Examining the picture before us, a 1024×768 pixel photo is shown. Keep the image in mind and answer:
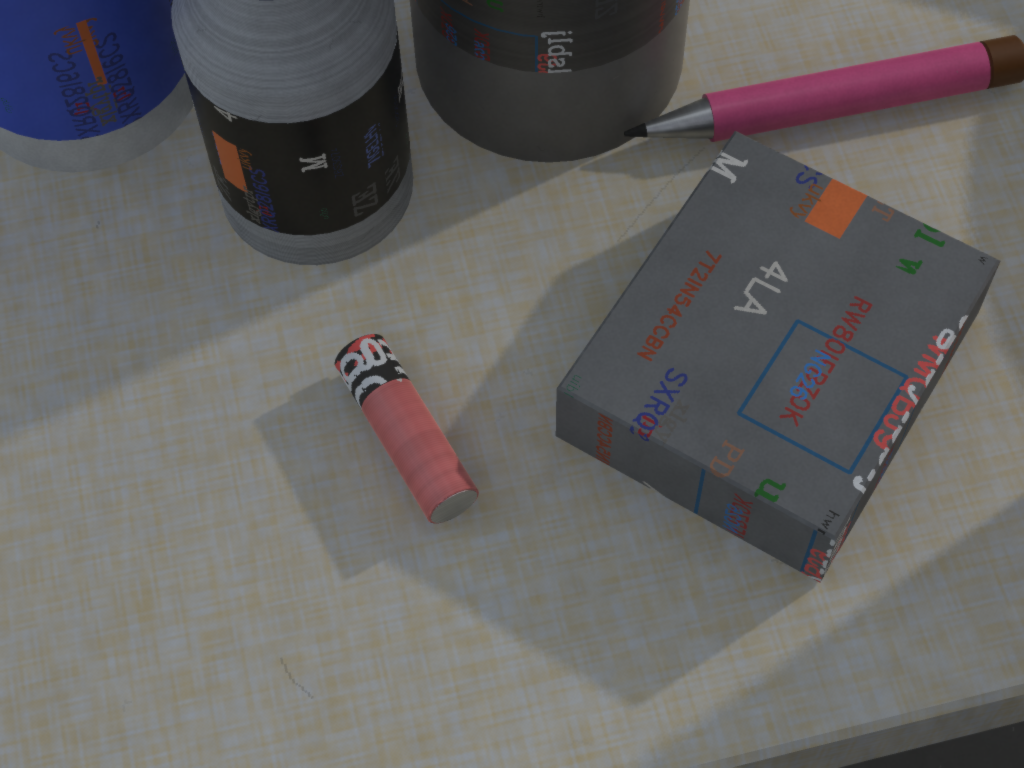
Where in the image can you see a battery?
(406, 428)

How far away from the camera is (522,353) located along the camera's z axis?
0.472 metres

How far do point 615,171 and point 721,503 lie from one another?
0.109 m

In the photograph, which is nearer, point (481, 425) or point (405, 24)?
point (481, 425)

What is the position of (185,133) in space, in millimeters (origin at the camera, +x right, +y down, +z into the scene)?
(-91, -69, 506)

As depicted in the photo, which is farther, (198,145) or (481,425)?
(198,145)

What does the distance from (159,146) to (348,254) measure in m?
0.065

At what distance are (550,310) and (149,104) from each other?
0.121m

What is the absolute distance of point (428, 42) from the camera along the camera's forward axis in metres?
0.482

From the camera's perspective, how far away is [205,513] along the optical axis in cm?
45.3

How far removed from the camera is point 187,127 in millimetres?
507

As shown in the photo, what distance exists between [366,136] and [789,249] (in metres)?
0.108

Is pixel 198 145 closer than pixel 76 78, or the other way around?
pixel 76 78

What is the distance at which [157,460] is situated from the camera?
1.508 ft

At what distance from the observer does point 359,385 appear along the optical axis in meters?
0.455

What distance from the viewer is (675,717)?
0.427 meters

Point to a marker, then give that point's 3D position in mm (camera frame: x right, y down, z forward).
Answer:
(843, 91), at (90, -79, 495)

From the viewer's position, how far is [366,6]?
0.422 meters

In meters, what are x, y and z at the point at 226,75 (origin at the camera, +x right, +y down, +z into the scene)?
(-0.066, -0.071, 0.420)
